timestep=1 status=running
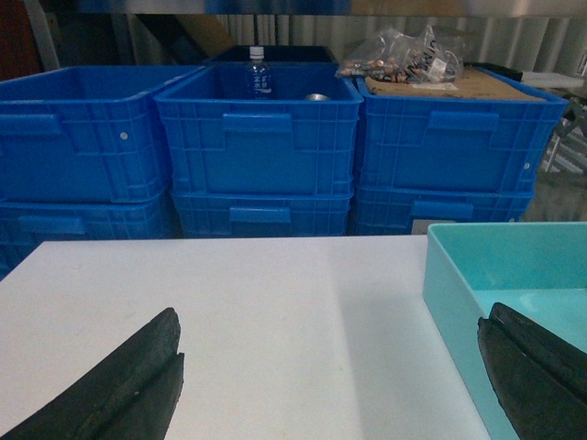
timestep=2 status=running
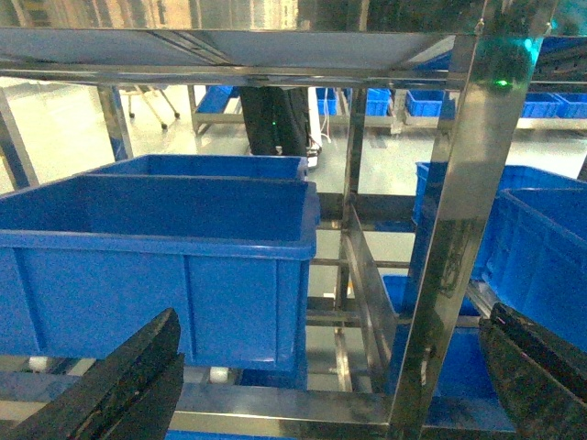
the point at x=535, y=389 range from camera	8.2 cm
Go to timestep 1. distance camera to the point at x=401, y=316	44.3 cm
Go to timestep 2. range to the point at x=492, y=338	9.8 cm
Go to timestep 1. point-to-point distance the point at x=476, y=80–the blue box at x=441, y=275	57.1 cm
